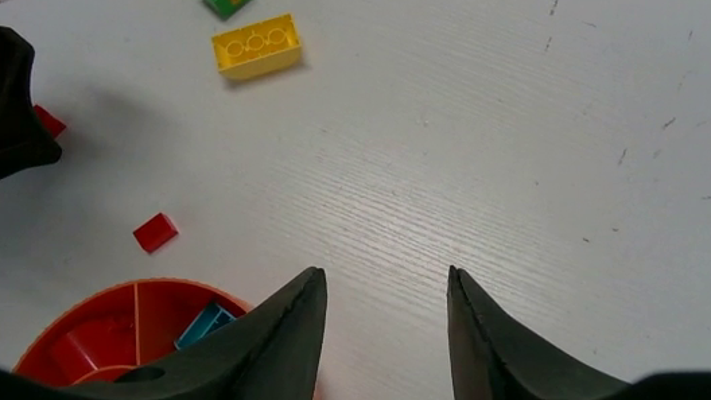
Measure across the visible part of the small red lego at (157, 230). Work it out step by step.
True size ~ 2.5 cm
Opposite edges: (140, 244), (170, 222)
Apparent size = sqrt((170 - 140)**2 + (244 - 222)**2) = 37 px
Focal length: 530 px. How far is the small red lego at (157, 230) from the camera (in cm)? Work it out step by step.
Depth = focal length * true size / apparent size = 530 * 2.5 / 37 = 35.8 cm
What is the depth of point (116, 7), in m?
0.426
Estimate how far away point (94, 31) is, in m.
0.420
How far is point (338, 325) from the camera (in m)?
0.349
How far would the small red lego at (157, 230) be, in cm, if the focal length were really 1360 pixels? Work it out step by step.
Depth = focal length * true size / apparent size = 1360 * 2.5 / 37 = 91.9 cm
